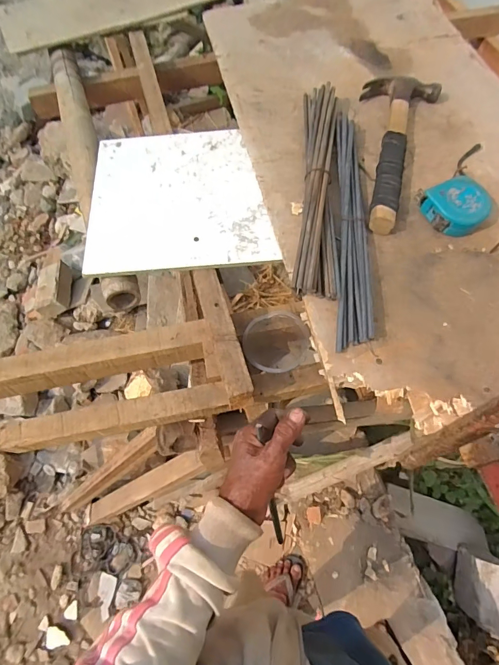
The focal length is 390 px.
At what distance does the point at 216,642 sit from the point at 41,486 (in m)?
1.17

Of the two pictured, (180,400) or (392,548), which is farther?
(392,548)

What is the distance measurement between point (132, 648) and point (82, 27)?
3.749ft

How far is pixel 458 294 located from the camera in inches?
19.94

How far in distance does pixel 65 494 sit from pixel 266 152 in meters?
1.27

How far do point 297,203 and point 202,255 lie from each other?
0.538ft

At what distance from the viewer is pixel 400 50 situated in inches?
30.25

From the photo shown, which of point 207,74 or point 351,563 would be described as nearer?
point 207,74

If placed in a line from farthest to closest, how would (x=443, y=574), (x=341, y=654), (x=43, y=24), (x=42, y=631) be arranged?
(x=443, y=574), (x=42, y=631), (x=43, y=24), (x=341, y=654)

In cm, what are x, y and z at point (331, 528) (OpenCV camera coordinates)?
(26.8, 64.4, 127.8)

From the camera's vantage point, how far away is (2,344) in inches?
62.30

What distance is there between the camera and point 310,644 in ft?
1.54

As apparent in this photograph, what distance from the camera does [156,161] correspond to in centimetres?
65.4

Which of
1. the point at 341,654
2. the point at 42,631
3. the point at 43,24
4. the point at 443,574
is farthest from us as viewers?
the point at 443,574

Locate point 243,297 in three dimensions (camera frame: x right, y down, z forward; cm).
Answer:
(-2.5, -14.4, 161.1)

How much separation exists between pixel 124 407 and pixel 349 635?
408mm

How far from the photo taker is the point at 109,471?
3.420ft

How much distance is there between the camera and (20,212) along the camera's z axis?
203.3 centimetres

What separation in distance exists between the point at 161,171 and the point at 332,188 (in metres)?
0.28

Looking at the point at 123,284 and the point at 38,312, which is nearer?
the point at 123,284

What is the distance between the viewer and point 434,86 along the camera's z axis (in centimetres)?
66.7

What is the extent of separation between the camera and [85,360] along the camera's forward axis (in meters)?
0.55

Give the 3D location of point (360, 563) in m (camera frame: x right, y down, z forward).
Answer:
(0.351, 0.730, 1.236)
